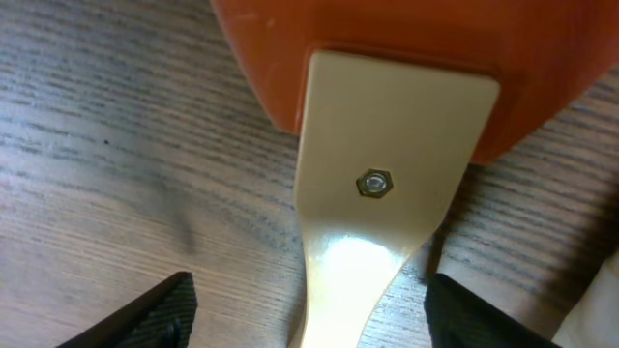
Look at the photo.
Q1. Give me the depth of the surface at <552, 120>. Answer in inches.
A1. 2.9 in

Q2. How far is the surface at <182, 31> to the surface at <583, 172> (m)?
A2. 0.103 m

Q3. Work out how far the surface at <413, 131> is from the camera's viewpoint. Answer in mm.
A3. 58 mm

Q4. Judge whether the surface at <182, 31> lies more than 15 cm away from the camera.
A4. no

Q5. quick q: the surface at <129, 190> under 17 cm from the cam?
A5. yes

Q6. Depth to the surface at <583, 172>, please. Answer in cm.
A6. 7.8 cm

